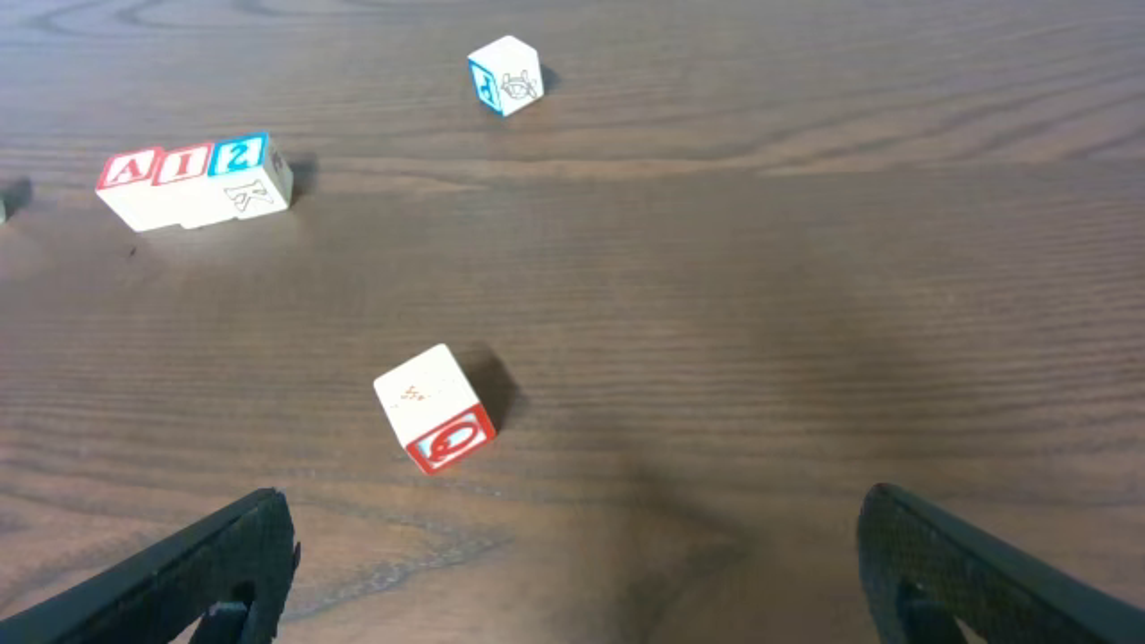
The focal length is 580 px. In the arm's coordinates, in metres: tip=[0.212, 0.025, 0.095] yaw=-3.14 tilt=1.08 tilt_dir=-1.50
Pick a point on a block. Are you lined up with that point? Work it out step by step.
Block: at (435, 412)
Going straight down, the gripper lands at: (611, 639)
Gap right in the picture ≈ -0.056 m
Gap up in the picture ≈ 0.065 m
Picture right, in the arm's axes = (cos(yaw), sin(yaw)) = (cos(-3.14), sin(-3.14)) = (-1.000, -0.002)
Picture up, in the arm's axes = (-sin(yaw), cos(yaw)) = (0.002, -1.000)
Move = gap right × picture right + gap up × picture up = -0.056 × (-1.000, -0.002) + 0.065 × (0.002, -1.000) = (0.056, -0.065) m
Goal = tip + move = (0.212, 0.025) + (0.056, -0.065) = (0.268, -0.040) m
Length of the move = √(0.056² + (-0.065)²) = 0.086 m
Lined up (within 0.02 m)? 0.086 ≥ 0.02, so no
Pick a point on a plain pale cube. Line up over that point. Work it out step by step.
Plain pale cube: at (507, 61)
Going straight down, the gripper lands at: (611, 639)
Gap right in the picture ≈ -0.047 m
Gap up in the picture ≈ 0.280 m
Picture right, in the arm's axes = (cos(yaw), sin(yaw)) = (cos(-3.14), sin(-3.14)) = (-1.000, -0.002)
Picture up, in the arm's axes = (-sin(yaw), cos(yaw)) = (0.002, -1.000)
Move = gap right × picture right + gap up × picture up = -0.047 × (-1.000, -0.002) + 0.280 × (0.002, -1.000) = (0.048, -0.280) m
Goal = tip + move = (0.212, 0.025) + (0.048, -0.280) = (0.260, -0.255) m
Length of the move = √(0.048² + (-0.280)²) = 0.284 m
Lined up to begin with (within 0.02 m)? 0.284 ≥ 0.02, so no
